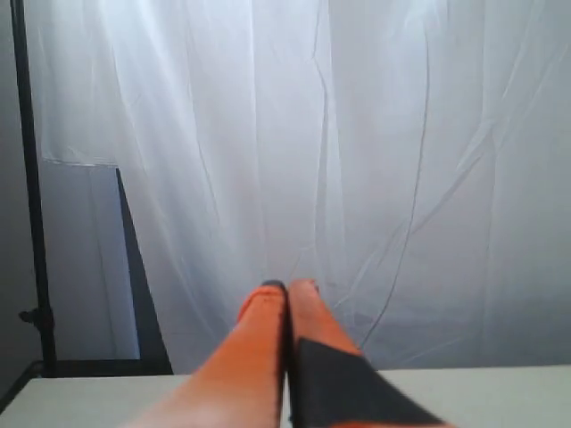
Tell me how far it is between the point at (x=84, y=27) and the point at (x=332, y=276). I need it in centimeters.
Answer: 62.2 centimeters.
Tell me how far it is between the point at (x=119, y=212) and the point at (x=244, y=271). I need it in centimeters.
Answer: 29.6 centimeters.
Tell me how far it is between the point at (x=336, y=305) and the white curtain seen at (x=401, y=134). I need it in centimeters.
Answer: 35.4 centimeters.
Tell me how far it is between the point at (x=57, y=386) and the point at (x=196, y=110). I need it in centimeters.
Answer: 50.4 centimeters.
Estimate depth: the white curtain seen at (x=401, y=134). I need it in centimeters.
Answer: 77.0 centimeters.
depth check: the point at (x=57, y=386) vs the point at (x=336, y=305), which is farther
Answer: The point at (x=336, y=305).
If I'm looking through this camera, how far away is the point at (x=84, y=27)? I need it in centimeters.
Answer: 73.8 centimeters.
